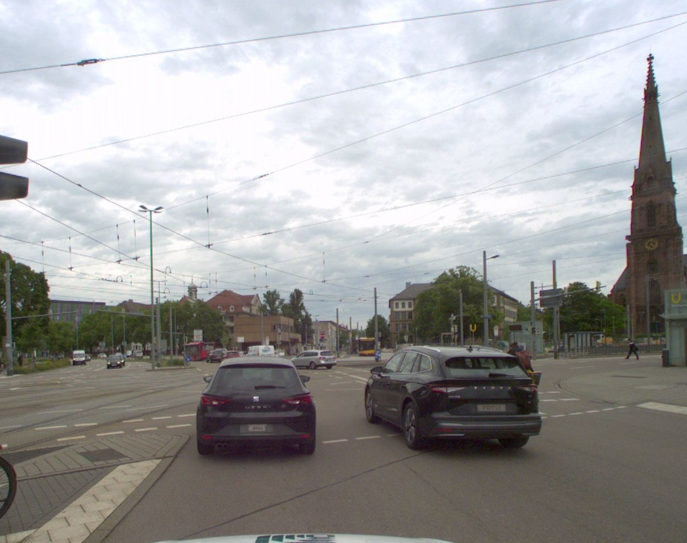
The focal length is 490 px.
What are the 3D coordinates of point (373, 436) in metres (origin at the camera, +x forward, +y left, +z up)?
(8.44, -0.50, -2.90)

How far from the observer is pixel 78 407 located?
13.1 meters

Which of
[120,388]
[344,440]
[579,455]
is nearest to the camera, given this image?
[579,455]

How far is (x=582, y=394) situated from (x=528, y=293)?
3121 centimetres

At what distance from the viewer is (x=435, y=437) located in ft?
22.0

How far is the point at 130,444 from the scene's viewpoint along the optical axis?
715 cm

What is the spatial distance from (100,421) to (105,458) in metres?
4.82

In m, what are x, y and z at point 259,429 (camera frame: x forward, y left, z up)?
(6.13, 1.13, -2.06)

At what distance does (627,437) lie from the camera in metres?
8.80

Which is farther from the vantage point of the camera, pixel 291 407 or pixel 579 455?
pixel 579 455

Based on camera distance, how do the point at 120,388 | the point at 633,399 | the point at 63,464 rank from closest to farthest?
the point at 63,464
the point at 633,399
the point at 120,388

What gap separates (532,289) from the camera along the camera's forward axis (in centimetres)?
4621

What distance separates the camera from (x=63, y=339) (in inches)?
2780

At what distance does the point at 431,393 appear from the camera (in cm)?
688

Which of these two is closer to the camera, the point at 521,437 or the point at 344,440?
the point at 521,437

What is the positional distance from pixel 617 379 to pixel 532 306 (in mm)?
26106

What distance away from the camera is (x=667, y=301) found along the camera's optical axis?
97.4 ft

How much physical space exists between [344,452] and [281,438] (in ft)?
4.47

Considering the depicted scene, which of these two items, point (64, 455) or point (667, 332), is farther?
point (667, 332)

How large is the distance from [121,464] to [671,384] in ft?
64.8

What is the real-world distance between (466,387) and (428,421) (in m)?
0.71

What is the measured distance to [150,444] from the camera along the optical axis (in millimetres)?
7064

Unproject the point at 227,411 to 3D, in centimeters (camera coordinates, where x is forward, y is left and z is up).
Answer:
(618, 158, -185)
